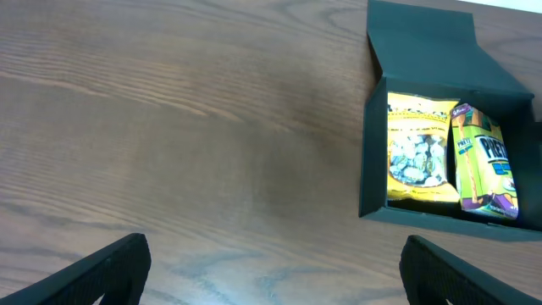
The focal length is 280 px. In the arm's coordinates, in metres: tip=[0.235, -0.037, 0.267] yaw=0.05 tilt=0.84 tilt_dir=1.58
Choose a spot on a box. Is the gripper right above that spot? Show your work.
Box: at (432, 63)
Spot straight below the gripper: (262, 260)
Error right in the image ~ 0.252 m
Error up in the image ~ 0.281 m
Image right, in the arm's axes = (cos(yaw), sin(yaw)) = (cos(0.05), sin(0.05)) = (0.999, 0.050)
Image up, in the arm's axes = (-sin(yaw), cos(yaw)) = (-0.050, 0.999)
Move = error right * image right + error up * image up = 0.252 * (0.999, 0.050) + 0.281 * (-0.050, 0.999) = (0.238, 0.293) m
New position = tip + move = (0.235, -0.037) + (0.238, 0.293) = (0.473, 0.256) m
Length of the move = sqrt(0.238**2 + 0.293**2) = 0.377 m
Lined up (within 0.02 m)? 0.377 >= 0.02, so no
